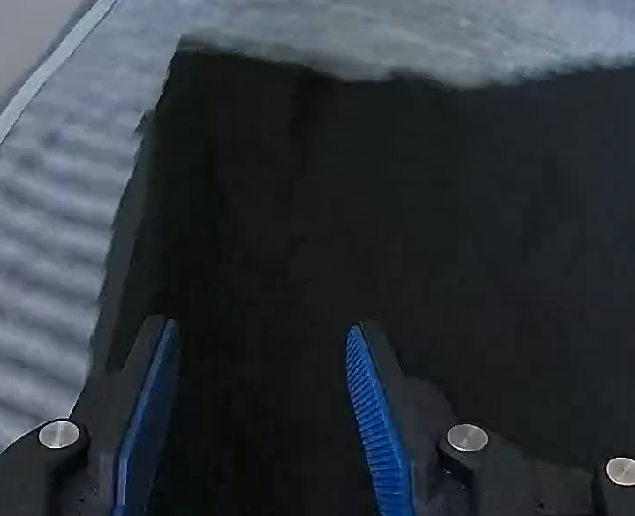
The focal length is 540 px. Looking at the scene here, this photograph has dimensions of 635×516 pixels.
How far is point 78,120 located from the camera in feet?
1.064

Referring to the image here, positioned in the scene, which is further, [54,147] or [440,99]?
[54,147]

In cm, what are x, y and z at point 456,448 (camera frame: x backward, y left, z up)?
(-7.8, -2.1, -2.9)

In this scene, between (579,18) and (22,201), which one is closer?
(22,201)

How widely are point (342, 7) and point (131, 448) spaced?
45.0cm

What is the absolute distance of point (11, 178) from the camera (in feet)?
0.956

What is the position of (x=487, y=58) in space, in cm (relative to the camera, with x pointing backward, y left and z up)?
(-43.2, -15.1, 16.7)

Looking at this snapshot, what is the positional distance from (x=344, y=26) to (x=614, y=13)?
1.282 feet

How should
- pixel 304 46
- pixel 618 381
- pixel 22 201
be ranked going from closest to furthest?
pixel 618 381, pixel 22 201, pixel 304 46

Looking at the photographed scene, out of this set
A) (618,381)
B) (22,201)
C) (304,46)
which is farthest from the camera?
(304,46)

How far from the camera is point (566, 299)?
0.600 ft

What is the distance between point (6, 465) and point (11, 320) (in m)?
0.213

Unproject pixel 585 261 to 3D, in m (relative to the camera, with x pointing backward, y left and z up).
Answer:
(-0.189, -0.102, -0.004)

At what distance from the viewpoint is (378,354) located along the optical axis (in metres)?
0.105

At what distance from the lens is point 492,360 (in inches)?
6.78

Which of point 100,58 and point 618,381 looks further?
point 100,58

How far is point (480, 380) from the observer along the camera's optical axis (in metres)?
0.169

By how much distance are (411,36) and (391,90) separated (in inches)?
10.43

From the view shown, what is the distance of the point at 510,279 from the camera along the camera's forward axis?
0.605 feet

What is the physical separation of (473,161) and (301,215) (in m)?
0.072

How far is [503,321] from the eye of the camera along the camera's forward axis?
0.178 metres

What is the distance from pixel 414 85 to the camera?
21.0 centimetres

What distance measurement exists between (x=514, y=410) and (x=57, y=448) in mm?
141
